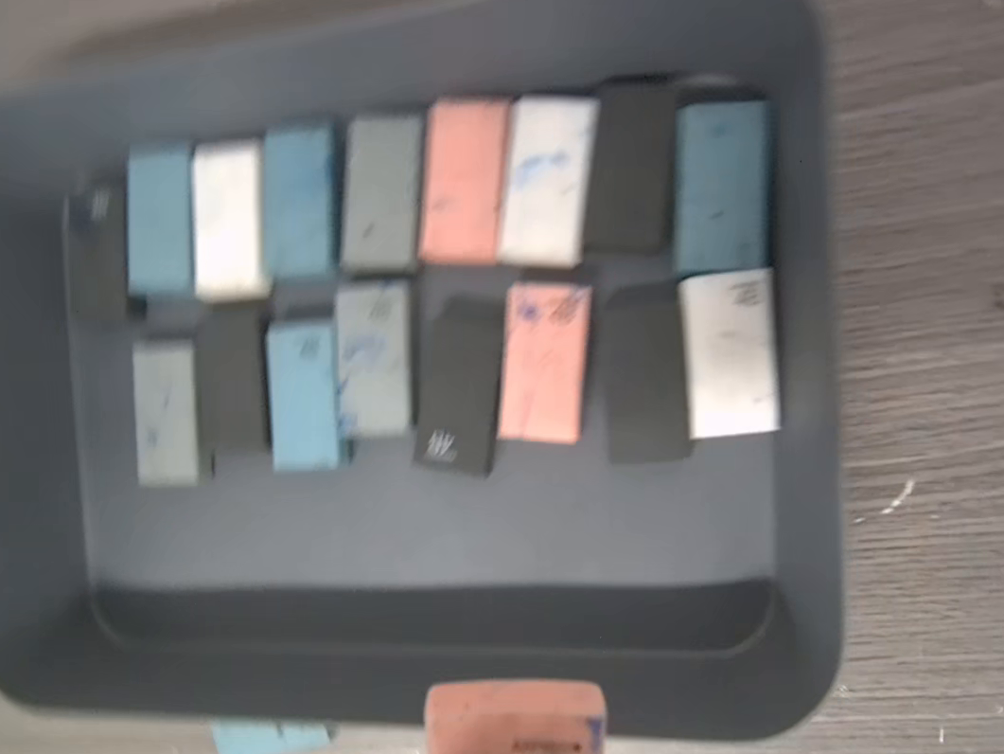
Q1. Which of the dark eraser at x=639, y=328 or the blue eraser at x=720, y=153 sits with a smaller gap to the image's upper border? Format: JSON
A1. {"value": "the blue eraser"}

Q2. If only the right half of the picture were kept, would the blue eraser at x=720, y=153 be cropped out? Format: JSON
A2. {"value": "no"}

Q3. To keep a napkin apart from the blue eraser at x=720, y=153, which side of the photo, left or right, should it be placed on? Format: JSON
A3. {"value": "left"}

